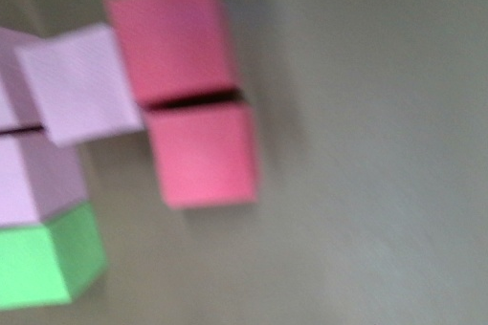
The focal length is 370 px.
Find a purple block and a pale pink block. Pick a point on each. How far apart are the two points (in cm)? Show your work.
Purple block: at (1, 104), depth ≈ 22.9 cm
Pale pink block: at (76, 71), depth ≈ 21.9 cm
Offset in the image plane ≈ 5.5 cm
Depth offset = 22.9 - 21.9 = 1.0 cm
Total distance = sqrt(offset in the image plane^2 + depth offset^2) = sqrt(5.5^2 + 1.0^2) = 5.6 cm
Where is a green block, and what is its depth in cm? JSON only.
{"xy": [35, 266], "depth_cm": 26.9}
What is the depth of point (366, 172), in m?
0.291
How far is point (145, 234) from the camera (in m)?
0.317
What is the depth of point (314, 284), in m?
0.321
